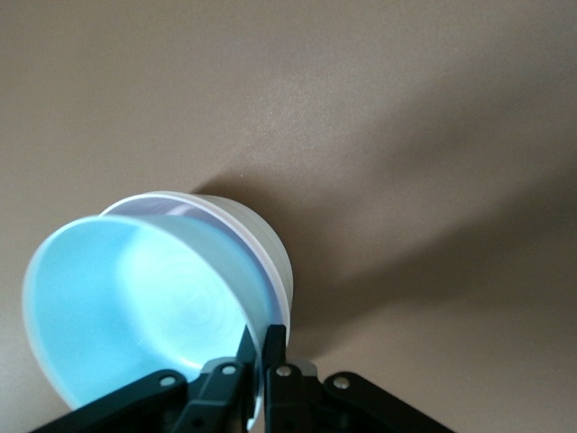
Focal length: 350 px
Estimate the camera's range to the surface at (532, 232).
approximately 16.7 centimetres
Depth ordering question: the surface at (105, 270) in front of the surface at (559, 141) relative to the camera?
no
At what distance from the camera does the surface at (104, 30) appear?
approximately 21.1 centimetres
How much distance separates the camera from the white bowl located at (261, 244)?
approximately 17.7 centimetres
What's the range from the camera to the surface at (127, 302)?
approximately 19.6 centimetres
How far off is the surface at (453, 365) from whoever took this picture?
approximately 19.5 centimetres
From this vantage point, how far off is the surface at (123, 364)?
approximately 18.6 centimetres
